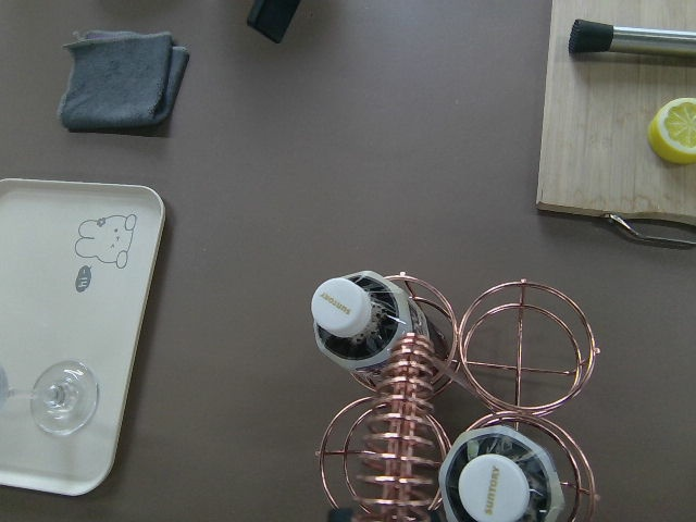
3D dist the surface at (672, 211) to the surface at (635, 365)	146 millimetres
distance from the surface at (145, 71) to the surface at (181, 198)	165 millimetres
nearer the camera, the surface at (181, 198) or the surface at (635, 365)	the surface at (635, 365)
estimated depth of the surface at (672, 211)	463 millimetres
